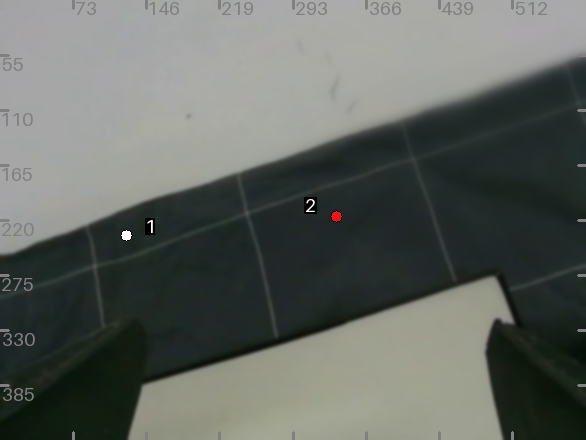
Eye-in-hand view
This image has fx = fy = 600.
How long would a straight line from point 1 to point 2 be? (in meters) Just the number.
0.127
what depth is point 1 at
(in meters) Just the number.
0.364
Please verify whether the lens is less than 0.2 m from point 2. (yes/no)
no
